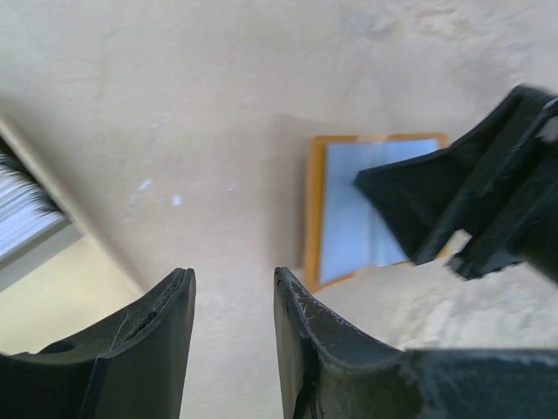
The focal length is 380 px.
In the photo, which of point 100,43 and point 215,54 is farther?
point 215,54

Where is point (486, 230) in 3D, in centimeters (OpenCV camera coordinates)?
(10.0, 1.0, 18.9)

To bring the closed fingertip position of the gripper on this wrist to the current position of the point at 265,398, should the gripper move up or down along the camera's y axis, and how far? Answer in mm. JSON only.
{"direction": "down", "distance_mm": 113}

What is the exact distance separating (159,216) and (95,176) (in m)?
0.04

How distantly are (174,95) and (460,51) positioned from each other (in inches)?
9.49

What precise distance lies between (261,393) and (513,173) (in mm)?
216

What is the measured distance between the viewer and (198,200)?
9.44 inches

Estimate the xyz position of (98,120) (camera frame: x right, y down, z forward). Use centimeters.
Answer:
(-10.5, -5.1, 21.1)

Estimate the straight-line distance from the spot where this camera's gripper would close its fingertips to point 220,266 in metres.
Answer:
0.11

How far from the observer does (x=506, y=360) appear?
0.110 ft

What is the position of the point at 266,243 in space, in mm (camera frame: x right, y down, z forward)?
(-9, 24, 263)

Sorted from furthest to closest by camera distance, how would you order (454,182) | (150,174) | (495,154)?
(150,174), (454,182), (495,154)

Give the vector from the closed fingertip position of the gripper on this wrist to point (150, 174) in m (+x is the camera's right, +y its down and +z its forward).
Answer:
(-0.061, -0.048, 0.079)

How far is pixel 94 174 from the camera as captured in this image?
212mm

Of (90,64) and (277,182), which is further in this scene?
(277,182)

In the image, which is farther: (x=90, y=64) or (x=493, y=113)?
(x=90, y=64)

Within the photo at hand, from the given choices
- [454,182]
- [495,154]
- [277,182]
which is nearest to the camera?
[495,154]

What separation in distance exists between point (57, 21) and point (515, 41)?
0.36m

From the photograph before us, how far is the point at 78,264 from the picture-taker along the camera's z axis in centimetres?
21.3

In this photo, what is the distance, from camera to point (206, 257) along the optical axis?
0.25 meters

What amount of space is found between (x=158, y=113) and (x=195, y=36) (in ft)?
0.18

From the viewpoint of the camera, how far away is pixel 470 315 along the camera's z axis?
0.36 meters

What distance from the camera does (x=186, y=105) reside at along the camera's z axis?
0.758 feet

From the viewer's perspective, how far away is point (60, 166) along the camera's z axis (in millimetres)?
204

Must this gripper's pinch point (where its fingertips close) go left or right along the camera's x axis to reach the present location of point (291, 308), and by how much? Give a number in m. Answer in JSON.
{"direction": "right", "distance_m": 0.021}

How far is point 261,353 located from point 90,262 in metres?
0.13

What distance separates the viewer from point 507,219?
179mm
